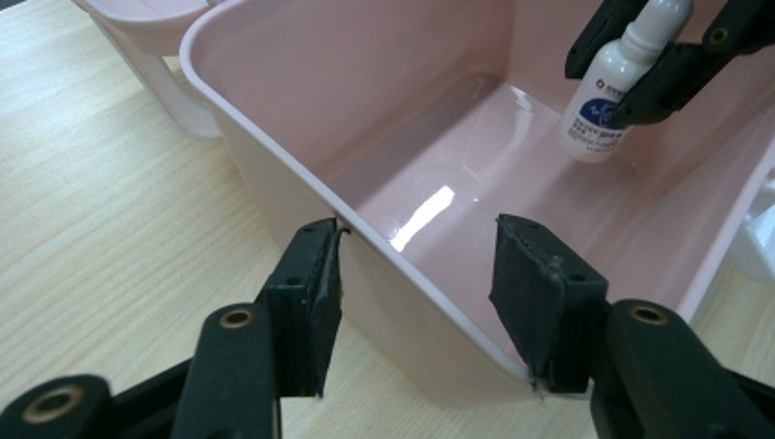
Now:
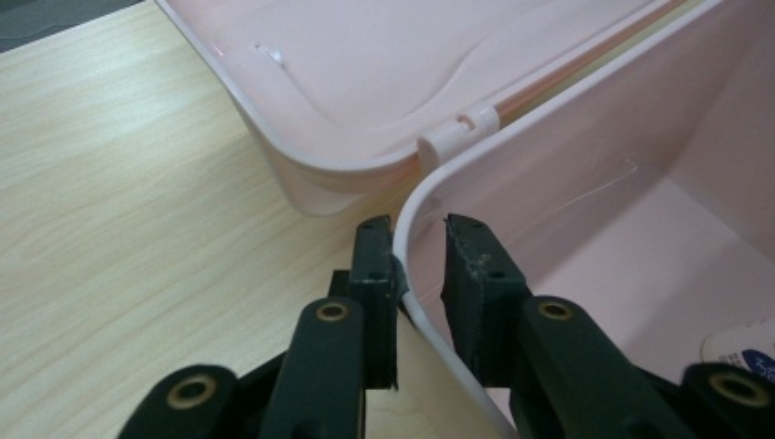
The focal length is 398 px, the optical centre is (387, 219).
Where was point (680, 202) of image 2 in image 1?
[525, 99]
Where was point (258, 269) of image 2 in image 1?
[170, 190]
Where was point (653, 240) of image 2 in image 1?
[502, 129]
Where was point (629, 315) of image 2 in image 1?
[483, 185]
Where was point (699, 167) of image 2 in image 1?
[534, 69]
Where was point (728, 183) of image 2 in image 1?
[554, 77]
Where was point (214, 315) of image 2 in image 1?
[133, 228]
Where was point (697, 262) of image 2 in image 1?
[537, 141]
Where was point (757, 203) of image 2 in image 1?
[574, 88]
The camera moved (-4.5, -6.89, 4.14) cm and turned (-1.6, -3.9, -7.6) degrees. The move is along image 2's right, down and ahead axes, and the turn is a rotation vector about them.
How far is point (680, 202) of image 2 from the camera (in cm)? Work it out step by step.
Same point in image 1: (525, 99)
Lens distortion: small
Corrected for the turn = (525, 99) rotated by (1.6, 3.9, 7.6) degrees = (574, 105)
Shift in x = 574 − 680 = -106 px
Pixels from centre = 574 − 387 = 187 px
Depth = (focal length × move right − pixels from centre × move ahead) ÷ shift = (398 × (-4.5) − 187 × 4.14) ÷ (-106) = (-1791 − 774.18) ÷ (-106) = -2565.18 ÷ (-106) = 24.2 cm
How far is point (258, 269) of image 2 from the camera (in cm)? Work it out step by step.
Same point in image 1: (170, 190)
Lens distortion: small
Corrected for the turn = (170, 190) rotated by (1.6, 3.9, 7.6) degrees = (209, 154)
Shift in y = 154 − 269 = -115 px
Pixels from centre = 154 − 219 = -65 px
Depth = (focal length × move down − pixels from centre × move ahead) ÷ shift = (398 × (-6.89) − (-65) × 4.14) ÷ (-115) = (-2742.22 − (-269.1)) ÷ (-115) = -2473.12 ÷ (-115) = 21.5 cm
